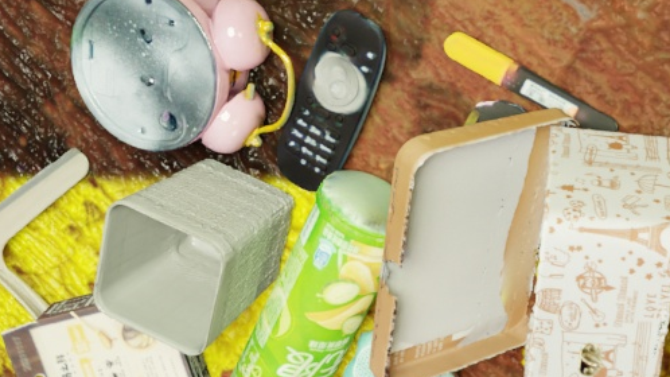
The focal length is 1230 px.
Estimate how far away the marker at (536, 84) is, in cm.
78.8
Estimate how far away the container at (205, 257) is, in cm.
86.0
